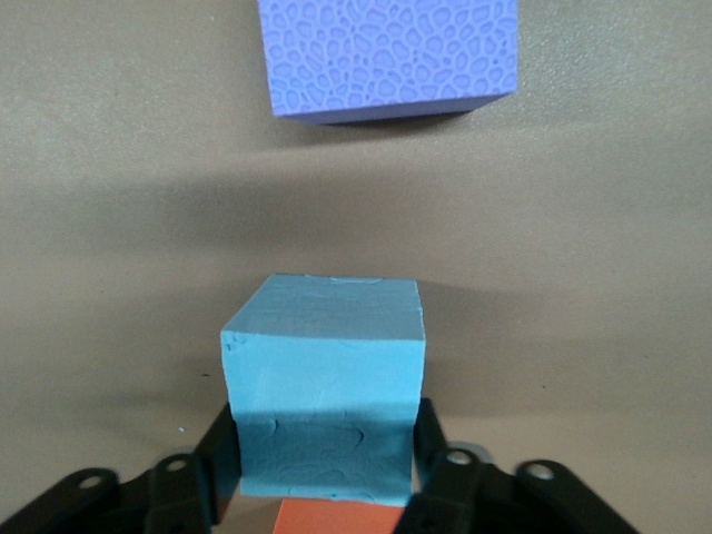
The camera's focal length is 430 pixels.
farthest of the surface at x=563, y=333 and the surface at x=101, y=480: the surface at x=563, y=333
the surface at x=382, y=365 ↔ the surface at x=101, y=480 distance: 0.079 m
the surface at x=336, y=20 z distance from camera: 0.095 m
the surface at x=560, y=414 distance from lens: 0.181 m
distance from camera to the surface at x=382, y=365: 0.127 m
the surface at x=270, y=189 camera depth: 0.165 m
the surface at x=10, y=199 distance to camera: 0.175 m
